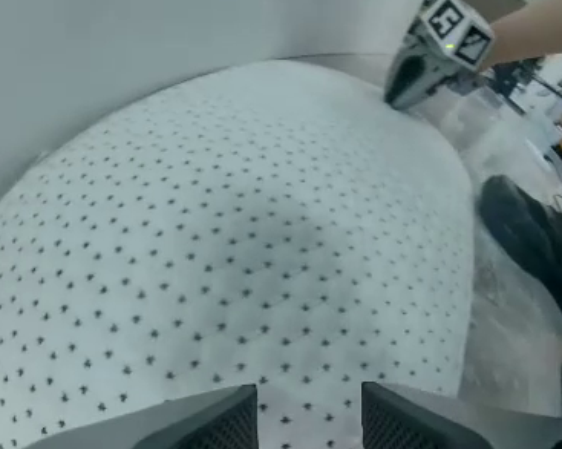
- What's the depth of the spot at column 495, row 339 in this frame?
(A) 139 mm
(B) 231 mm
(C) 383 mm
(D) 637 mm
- A
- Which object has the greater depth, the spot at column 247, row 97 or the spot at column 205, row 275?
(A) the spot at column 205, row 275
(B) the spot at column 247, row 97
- B
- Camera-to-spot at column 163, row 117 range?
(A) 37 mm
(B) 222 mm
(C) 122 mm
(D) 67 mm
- B
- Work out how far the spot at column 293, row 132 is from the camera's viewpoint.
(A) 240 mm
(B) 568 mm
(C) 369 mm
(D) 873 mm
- A
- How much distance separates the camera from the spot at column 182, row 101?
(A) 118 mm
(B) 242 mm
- B
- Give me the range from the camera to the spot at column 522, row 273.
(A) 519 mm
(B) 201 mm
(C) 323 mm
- B
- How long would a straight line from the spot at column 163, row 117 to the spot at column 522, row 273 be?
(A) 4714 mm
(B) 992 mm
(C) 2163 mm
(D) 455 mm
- D
